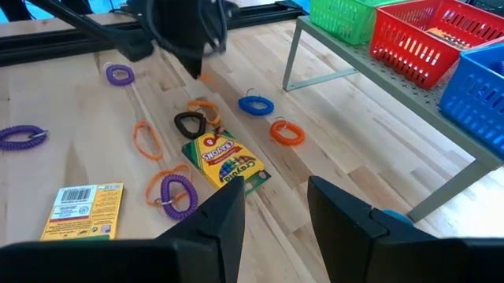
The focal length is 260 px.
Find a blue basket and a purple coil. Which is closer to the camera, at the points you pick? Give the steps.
Blue basket: pixel (471, 104), depth ≈ 23.1 cm
Purple coil: pixel (176, 178), depth ≈ 31.8 cm
Comparison: 23.1 < 31.8
Closer: blue basket
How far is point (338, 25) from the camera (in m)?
0.35
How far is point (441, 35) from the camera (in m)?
0.35
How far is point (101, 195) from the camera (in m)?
0.30
